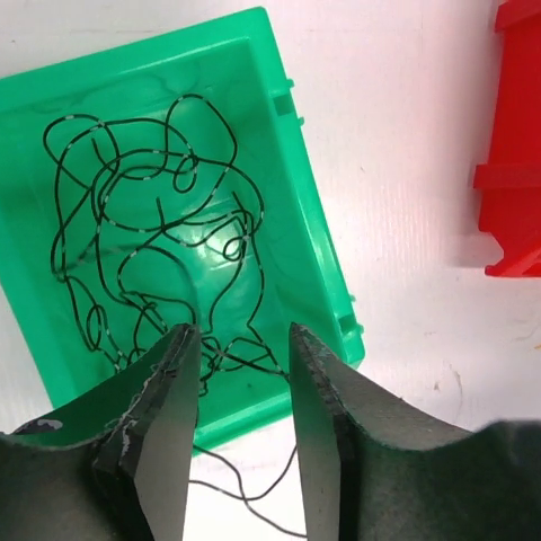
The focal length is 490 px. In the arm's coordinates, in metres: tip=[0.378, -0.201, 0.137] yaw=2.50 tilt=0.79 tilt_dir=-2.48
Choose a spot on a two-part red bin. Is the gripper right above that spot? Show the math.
Two-part red bin: pixel (539, 179)
Where the gripper would land: (189, 286)
Offset right in the image ≈ 0.170 m
Offset up in the image ≈ 0.057 m
Image right, in the arm's axes = (cos(yaw), sin(yaw)) = (cos(2.50), sin(2.50)) = (-0.801, 0.598)
Image up, in the arm's axes = (-sin(yaw), cos(yaw)) = (-0.598, -0.801)
Move = offset right × image right + offset up × image up = 0.170 × (-0.801, 0.598) + 0.057 × (-0.598, -0.801) = (-0.170, 0.056) m
Goal = tip + move = (0.378, -0.201) + (-0.170, 0.056) = (0.208, -0.145) m
Distance to move = √((-0.170)² + 0.056²) = 0.179 m
Lined up (within 0.02 m)? 0.179 ≥ 0.02, so no
